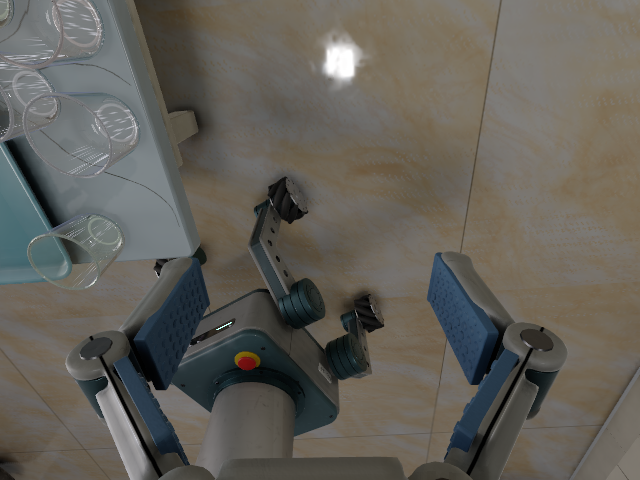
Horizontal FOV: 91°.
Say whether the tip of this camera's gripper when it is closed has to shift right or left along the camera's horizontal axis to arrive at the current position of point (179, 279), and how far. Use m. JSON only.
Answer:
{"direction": "left", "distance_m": 0.051}

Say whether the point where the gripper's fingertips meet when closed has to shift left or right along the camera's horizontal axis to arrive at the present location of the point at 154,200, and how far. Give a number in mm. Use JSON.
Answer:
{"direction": "left", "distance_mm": 194}

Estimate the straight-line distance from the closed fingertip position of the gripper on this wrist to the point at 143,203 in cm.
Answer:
32.3

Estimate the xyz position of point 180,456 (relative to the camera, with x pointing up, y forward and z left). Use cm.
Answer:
(-5.0, 7.4, 3.2)

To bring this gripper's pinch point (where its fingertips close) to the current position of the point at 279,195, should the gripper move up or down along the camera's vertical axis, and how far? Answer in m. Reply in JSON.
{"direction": "up", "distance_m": 0.122}

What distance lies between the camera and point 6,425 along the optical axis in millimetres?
1381

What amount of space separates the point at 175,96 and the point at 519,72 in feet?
2.557

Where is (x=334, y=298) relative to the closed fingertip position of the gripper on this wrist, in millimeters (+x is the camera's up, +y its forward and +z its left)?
(-174, 891, -48)

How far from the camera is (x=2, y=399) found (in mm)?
1290

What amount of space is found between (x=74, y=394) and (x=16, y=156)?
134.1 cm

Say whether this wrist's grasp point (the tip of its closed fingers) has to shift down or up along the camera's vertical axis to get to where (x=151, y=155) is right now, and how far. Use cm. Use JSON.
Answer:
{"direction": "up", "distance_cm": 10.9}

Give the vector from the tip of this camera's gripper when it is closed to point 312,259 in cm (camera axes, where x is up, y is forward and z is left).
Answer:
(-4.2, 81.6, 2.1)

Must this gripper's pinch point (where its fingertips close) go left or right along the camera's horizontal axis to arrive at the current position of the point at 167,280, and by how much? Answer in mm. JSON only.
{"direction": "left", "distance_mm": 54}

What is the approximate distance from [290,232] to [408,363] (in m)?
0.695

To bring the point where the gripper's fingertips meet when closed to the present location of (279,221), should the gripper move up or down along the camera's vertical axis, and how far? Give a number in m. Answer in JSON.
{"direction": "up", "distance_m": 0.061}

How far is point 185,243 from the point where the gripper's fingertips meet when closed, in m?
0.317

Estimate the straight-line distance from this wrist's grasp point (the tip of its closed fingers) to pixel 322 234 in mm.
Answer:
775

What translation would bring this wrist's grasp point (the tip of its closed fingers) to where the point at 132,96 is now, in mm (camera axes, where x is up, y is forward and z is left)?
(160, 182, 187)

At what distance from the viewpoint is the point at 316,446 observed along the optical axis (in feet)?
4.807

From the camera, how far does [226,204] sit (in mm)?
863
